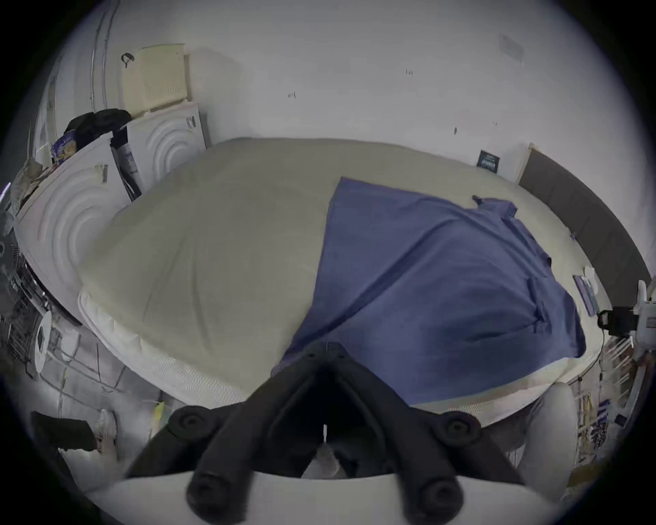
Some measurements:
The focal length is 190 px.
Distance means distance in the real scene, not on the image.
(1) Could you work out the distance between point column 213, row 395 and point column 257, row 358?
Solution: 3.1 inches
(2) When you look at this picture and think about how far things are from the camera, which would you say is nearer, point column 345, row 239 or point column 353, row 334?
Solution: point column 353, row 334
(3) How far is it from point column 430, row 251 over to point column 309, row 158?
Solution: 21.1 inches
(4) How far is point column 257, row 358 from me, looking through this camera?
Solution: 7.8 inches
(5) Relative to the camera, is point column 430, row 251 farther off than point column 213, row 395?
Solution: yep
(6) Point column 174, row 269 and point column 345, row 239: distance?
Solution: 12.6 inches
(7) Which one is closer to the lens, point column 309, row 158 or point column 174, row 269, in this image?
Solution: point column 174, row 269
